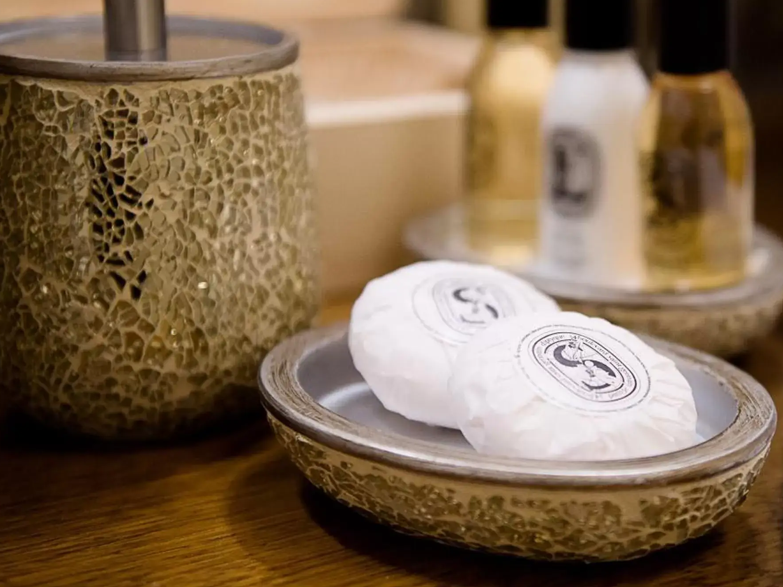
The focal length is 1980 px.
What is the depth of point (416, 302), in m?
0.54
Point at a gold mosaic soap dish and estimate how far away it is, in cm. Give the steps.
Location: (514, 487)
Edges: (280, 439), (745, 487)
Size in pixels = √((745 − 280)² + (487 − 439)²) = 467 px
Physical size ≈ 11.8 cm
Depth = focal length × physical size / size in pixels = 1980 × 11.8 / 467 = 50.0 cm
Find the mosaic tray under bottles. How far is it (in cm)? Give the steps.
Location: (640, 308)
Edges: (404, 242), (778, 314)
Size in pixels = √((778 − 404)² + (314 − 242)²) = 381 px
Physical size ≈ 12.1 cm
Depth = focal length × physical size / size in pixels = 1980 × 12.1 / 381 = 62.9 cm
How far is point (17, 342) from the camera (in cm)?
55.4
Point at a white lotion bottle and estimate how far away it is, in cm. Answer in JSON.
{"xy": [594, 136], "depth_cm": 63.9}
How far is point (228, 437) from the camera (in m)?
0.59
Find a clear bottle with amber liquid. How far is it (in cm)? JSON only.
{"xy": [509, 110], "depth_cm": 69.4}
